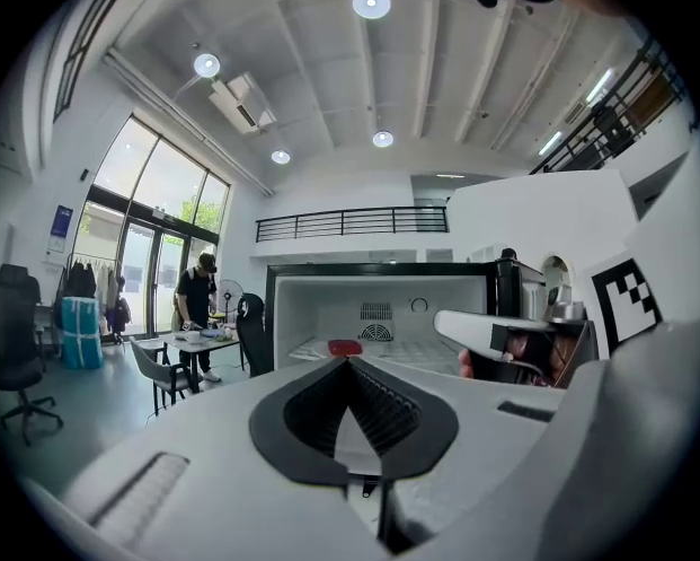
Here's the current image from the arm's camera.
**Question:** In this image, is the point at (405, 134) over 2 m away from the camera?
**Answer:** yes

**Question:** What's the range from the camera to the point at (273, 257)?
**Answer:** 4.80 m

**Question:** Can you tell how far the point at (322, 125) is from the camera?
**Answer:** 3.39 m

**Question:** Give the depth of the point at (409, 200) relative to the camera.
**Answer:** 4.22 m

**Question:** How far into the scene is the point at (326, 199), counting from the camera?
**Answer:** 4.45 m

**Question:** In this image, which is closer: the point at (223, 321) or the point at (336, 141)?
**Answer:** the point at (223, 321)

